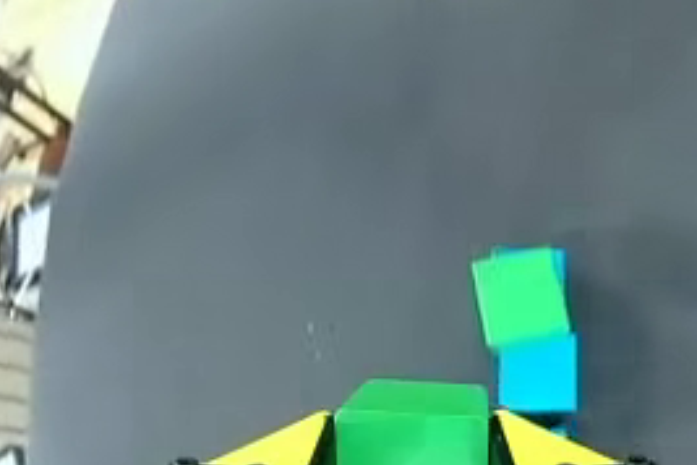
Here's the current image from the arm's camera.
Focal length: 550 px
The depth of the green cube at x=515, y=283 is 7.5 inches.
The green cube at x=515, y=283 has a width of 1.2 inches.
